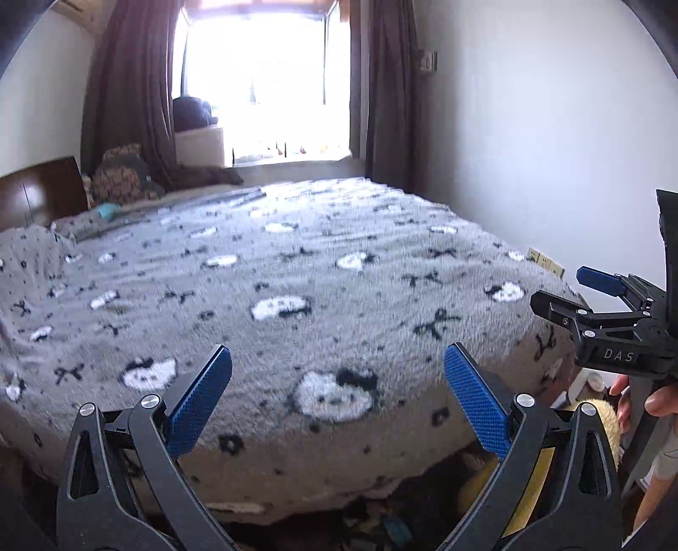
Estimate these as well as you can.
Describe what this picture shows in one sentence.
A bedroom with a bed covered by a grey blanket printed with white animal faces and dark bows, seen from behind a black gripper with blue pads, while a hand holds another gripper at the right.
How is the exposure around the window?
The window is overexposed, so the view outside is mostly washed out to white.
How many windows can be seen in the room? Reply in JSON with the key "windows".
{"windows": 1}
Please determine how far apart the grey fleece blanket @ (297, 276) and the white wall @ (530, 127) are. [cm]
140.3 cm
